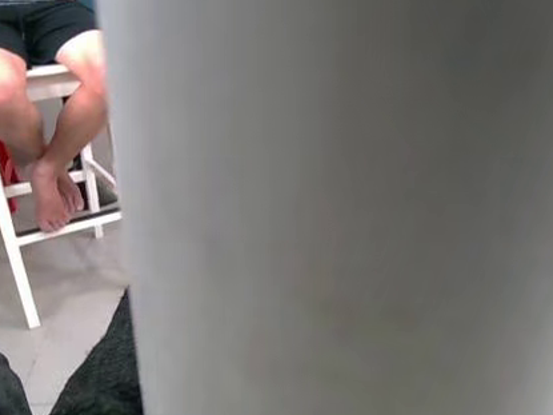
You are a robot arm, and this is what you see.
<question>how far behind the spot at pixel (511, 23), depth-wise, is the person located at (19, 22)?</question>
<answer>1095 millimeters</answer>
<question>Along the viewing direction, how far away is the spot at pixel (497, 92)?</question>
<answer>41 millimeters</answer>
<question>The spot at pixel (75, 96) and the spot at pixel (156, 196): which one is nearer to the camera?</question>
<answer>the spot at pixel (156, 196)</answer>
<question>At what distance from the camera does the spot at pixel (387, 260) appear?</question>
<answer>46 millimeters</answer>
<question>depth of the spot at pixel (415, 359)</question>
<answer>49 millimeters</answer>
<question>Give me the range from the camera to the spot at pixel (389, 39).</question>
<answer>40 millimeters</answer>
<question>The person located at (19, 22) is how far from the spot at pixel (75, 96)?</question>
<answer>203 millimeters</answer>
